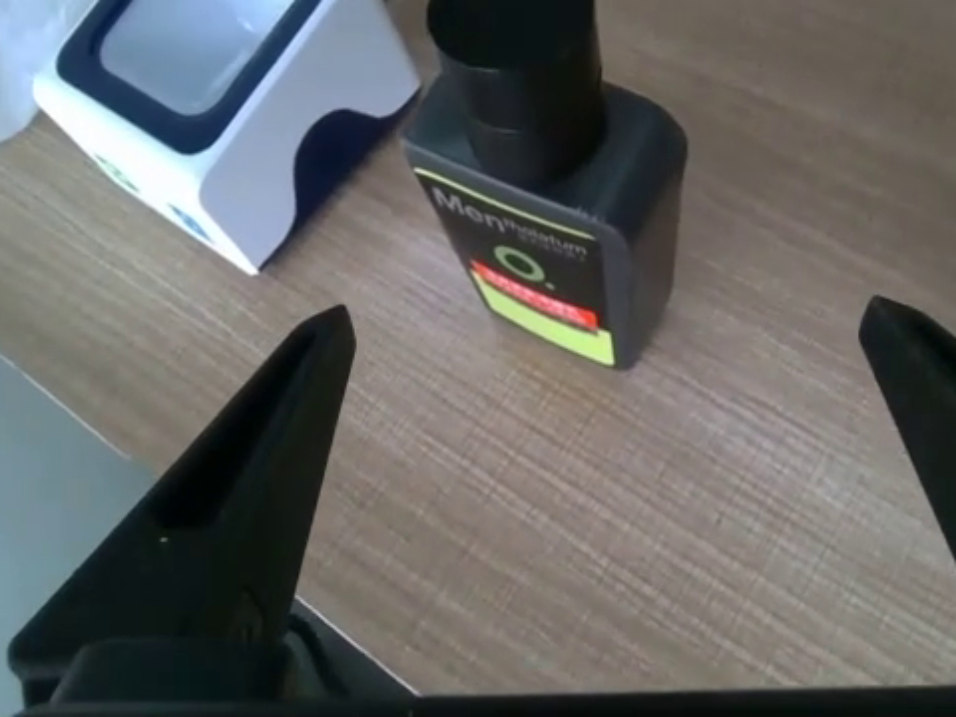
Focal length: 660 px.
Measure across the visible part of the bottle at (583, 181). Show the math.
Real size ≈ 6.2 cm
Edge pixels: (409, 160), (678, 193)
Apparent size = √((678 − 409)² + (193 − 160)²) = 271 px
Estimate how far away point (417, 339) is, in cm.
24.2
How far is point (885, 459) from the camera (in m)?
0.208
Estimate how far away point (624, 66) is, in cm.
27.4
